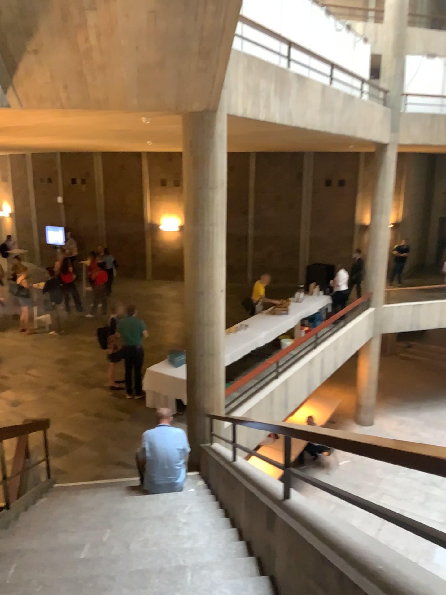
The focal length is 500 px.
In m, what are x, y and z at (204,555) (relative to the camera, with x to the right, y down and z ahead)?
(-0.11, 1.69, 3.19)

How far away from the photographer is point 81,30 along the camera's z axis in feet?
14.2

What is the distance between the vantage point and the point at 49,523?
418 centimetres

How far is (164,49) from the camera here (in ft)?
14.9

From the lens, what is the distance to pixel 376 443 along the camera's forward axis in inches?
60.6

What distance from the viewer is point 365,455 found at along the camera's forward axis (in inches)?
63.1

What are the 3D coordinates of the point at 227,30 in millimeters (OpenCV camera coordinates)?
(50, -2351, 4496)

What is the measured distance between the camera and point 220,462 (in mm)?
4477

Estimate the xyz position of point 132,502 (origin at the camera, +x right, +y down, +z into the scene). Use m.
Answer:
(-0.85, 2.01, 4.75)

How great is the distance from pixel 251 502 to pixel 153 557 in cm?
71

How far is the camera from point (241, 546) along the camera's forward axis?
336cm

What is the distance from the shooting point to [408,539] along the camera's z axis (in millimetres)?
1775

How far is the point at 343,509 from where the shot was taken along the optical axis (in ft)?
7.58

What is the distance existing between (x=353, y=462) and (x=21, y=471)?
12.0ft

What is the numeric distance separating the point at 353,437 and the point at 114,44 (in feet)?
13.5
